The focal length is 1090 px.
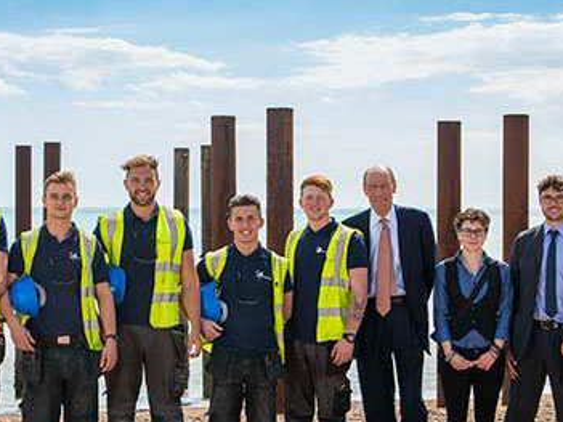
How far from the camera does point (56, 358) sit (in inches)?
242

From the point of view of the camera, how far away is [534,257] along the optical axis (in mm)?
6589

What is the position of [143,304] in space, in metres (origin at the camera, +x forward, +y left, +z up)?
(6.29, 0.80, -0.54)

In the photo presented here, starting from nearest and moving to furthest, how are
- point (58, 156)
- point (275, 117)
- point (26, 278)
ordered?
point (26, 278)
point (275, 117)
point (58, 156)

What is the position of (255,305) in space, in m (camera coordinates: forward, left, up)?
(6.47, 0.15, -0.56)

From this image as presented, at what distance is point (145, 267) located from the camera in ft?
20.7

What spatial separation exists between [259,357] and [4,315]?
1.53 m

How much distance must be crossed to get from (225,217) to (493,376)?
15.7 feet

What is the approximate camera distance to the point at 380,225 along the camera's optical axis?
6.85 m

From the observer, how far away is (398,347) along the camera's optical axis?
21.9ft

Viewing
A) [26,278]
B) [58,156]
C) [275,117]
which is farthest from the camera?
[58,156]

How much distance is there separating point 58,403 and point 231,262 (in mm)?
1318

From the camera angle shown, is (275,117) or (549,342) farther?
(275,117)

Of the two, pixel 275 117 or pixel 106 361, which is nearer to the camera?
pixel 106 361

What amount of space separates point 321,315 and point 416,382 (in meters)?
0.75

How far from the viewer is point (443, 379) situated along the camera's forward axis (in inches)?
267

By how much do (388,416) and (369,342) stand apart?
51 cm

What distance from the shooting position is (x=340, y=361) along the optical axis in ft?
21.3

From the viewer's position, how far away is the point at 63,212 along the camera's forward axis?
6090 mm

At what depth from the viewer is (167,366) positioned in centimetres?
633

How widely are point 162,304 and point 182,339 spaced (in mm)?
266

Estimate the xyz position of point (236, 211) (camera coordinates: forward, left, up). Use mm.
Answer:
(6366, 262, 0)

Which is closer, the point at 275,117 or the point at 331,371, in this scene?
the point at 331,371
